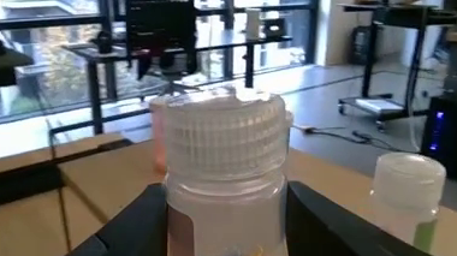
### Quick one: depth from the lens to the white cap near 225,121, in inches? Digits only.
3.5

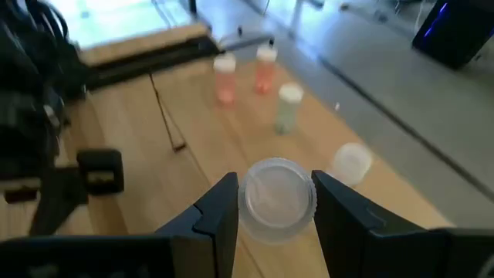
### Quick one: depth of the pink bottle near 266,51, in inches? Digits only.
12.8

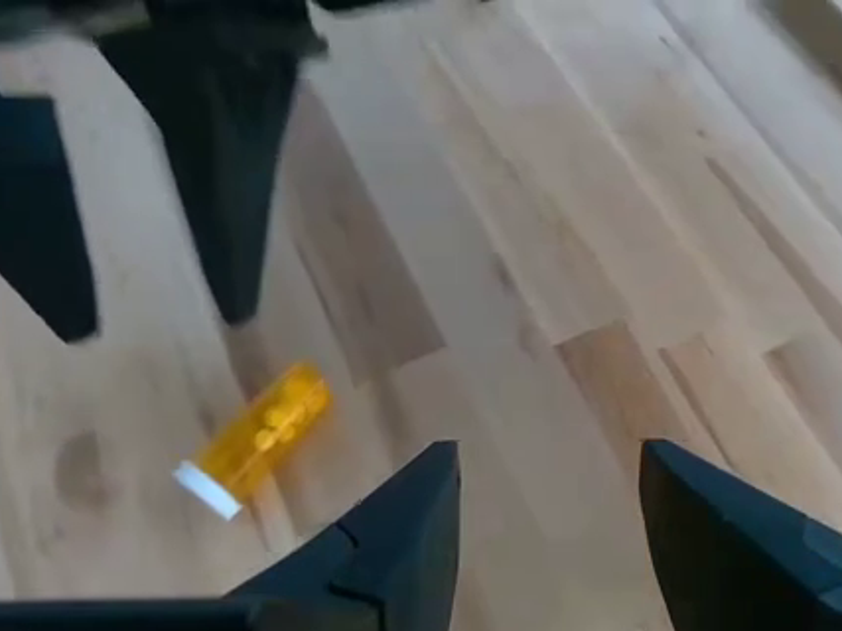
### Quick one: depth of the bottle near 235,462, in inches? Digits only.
9.4

